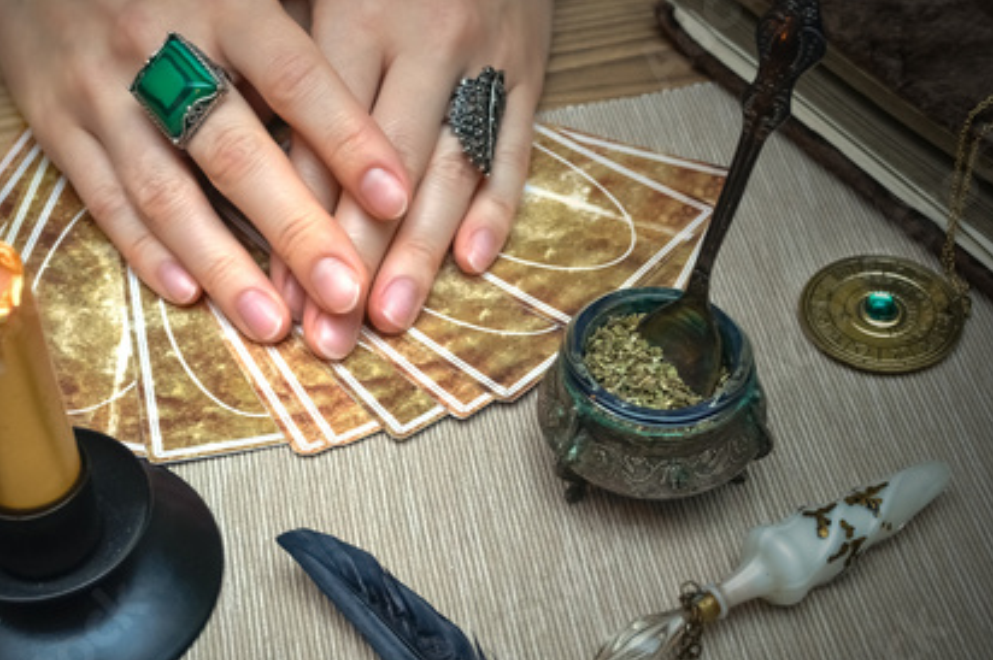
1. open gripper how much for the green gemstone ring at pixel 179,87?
That'd be about 0.025 m.
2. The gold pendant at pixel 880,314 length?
I make the gold pendant at pixel 880,314 about 0.043 m.
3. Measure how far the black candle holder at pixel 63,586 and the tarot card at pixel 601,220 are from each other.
My estimate is 0.198 m.
